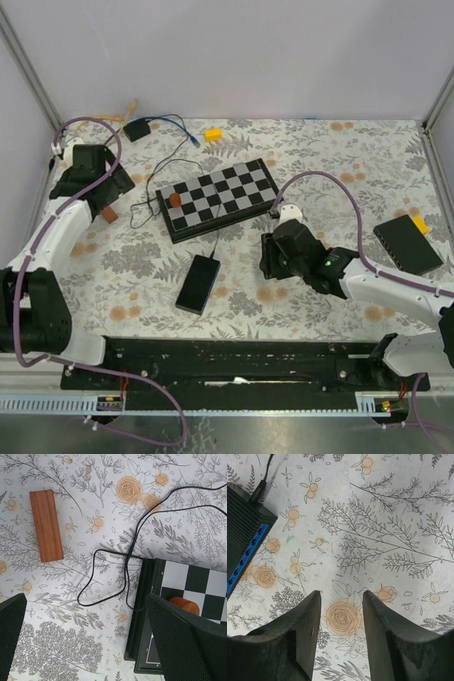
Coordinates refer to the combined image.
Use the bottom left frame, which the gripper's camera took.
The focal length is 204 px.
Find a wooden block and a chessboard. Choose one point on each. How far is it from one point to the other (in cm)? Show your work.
Wooden block: at (46, 526), depth ≈ 25.7 cm
Chessboard: at (214, 590), depth ≈ 29.1 cm
Offset in the image plane ≈ 25.0 cm
Depth offset = 29.1 - 25.7 = 3.4 cm
Distance = √(offset in the image plane² + depth offset²) = √(25.0² + 3.4²) = 25.2 cm
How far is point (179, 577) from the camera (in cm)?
27.8
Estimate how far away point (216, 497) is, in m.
0.33
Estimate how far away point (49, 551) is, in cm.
26.0
